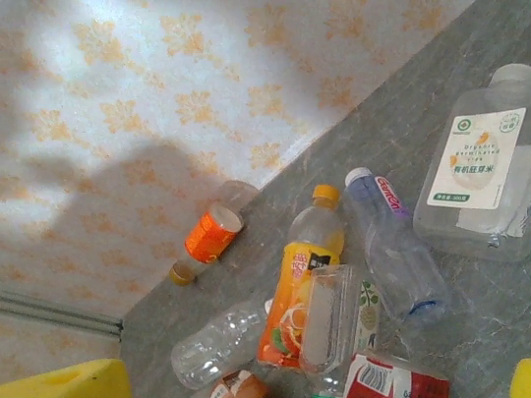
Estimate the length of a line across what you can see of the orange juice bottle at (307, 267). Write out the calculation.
Actual span: about 20.1 cm
Endpoints: (283, 365), (329, 185)
Span in pixels = sqrt((329 - 283)^2 + (365 - 185)^2) = 186 px
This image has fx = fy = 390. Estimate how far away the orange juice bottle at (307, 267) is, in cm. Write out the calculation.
Distance from the camera = focal length * actual span / span in pixels = 390 * 20.1 / 186 = 42.1 cm
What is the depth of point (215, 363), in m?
0.45
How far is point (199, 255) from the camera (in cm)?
59.4
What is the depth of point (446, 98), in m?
0.42
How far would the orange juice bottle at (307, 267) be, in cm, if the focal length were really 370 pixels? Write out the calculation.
Distance from the camera = focal length * actual span / span in pixels = 370 * 20.1 / 186 = 40.0 cm
